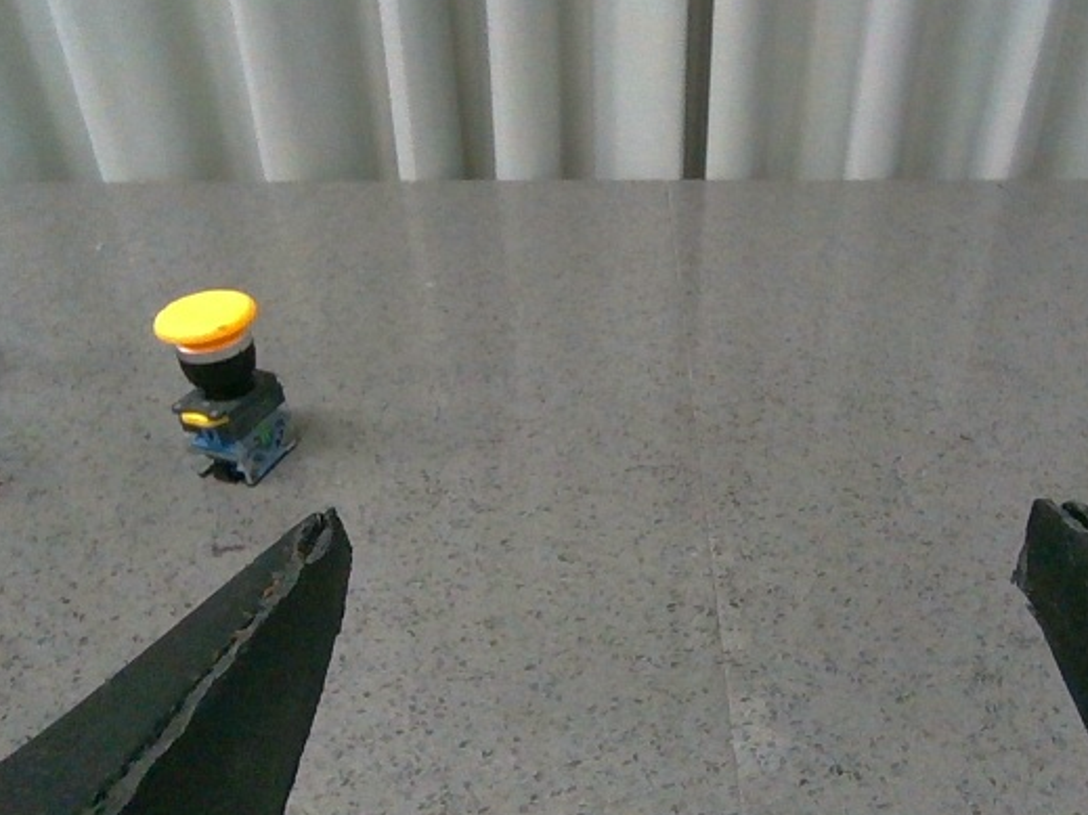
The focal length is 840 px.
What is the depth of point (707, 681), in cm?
27.0
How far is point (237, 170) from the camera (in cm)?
75.1
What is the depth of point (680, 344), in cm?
45.9
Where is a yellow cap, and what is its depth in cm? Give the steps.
Pixel: (202, 323)
Endpoints: (156, 320), (254, 320)
Size in the image = 254 − 156 = 98 px
Actual size ≈ 3.8 cm
Depth = focal length × actual size / size in the image = 840 × 3.8 / 98 = 32.6 cm
